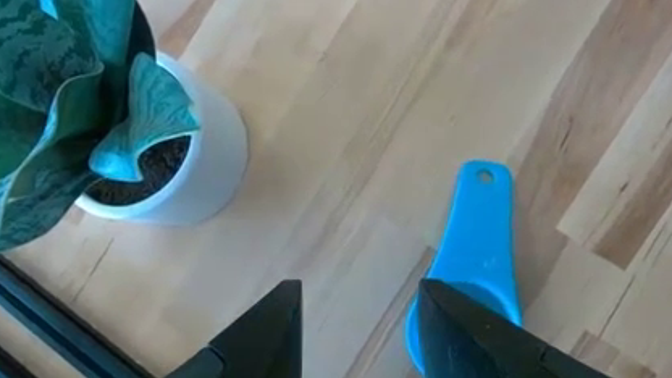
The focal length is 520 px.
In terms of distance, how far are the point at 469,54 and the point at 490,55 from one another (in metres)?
0.01

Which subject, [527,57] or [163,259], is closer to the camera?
[527,57]

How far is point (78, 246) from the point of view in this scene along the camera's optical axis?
1.191 feet

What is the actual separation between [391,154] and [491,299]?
10.7 centimetres

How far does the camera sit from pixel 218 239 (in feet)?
1.13

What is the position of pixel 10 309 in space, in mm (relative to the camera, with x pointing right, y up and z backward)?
(-226, -83, -349)

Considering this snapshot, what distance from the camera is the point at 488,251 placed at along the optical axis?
0.29 meters

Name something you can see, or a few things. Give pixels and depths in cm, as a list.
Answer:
- white pot (162, 162): 28.8 cm

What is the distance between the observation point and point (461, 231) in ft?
0.97

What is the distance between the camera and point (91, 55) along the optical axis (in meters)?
0.23

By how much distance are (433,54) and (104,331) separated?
289 millimetres

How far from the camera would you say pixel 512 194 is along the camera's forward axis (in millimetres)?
314

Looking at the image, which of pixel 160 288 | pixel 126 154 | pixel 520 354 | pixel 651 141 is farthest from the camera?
pixel 160 288

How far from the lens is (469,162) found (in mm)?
319

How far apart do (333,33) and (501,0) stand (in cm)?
10.6

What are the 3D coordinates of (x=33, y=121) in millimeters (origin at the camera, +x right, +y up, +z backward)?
(-137, 30, -232)

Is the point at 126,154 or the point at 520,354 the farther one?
the point at 126,154

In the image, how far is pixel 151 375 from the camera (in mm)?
342
